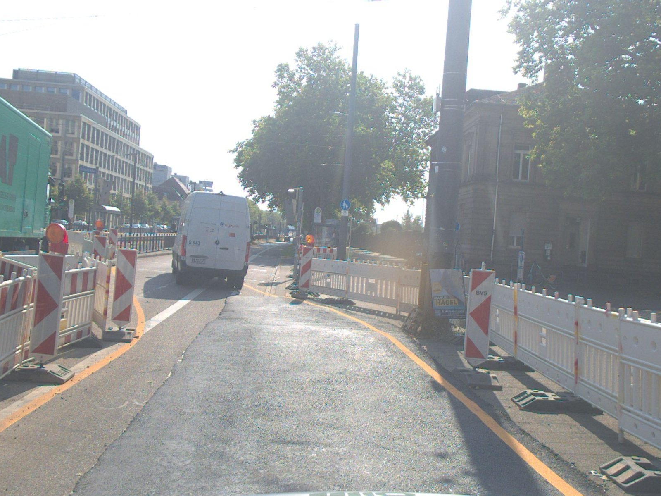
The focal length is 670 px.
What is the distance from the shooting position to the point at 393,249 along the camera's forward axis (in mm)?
74540

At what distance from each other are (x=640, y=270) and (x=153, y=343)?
123ft

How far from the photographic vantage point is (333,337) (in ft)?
33.7

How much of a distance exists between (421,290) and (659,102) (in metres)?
19.4

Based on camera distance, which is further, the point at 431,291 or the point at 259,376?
the point at 431,291

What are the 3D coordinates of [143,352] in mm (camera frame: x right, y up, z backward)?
(-2626, -1400, -9391)

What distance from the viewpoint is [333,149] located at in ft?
189

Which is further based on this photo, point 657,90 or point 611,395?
point 657,90

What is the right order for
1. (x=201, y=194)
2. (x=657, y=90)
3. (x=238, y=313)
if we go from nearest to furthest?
1. (x=238, y=313)
2. (x=201, y=194)
3. (x=657, y=90)

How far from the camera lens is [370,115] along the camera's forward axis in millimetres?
59589

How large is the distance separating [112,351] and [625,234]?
37507mm

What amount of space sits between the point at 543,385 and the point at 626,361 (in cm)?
230

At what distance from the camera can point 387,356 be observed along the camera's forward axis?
891 centimetres

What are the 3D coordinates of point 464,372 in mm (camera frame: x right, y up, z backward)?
(1617, -1428, -8057)

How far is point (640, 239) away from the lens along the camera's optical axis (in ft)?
134

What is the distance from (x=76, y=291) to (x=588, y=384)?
19.1 feet

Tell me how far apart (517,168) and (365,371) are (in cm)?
3977

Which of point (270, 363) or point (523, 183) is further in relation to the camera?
point (523, 183)

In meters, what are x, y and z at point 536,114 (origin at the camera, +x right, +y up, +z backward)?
(11.07, 6.84, -35.81)

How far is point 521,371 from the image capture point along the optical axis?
890cm

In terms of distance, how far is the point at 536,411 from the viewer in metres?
6.79

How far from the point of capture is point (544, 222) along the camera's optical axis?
4024 centimetres

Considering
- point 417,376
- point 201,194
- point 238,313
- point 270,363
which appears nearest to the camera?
point 417,376
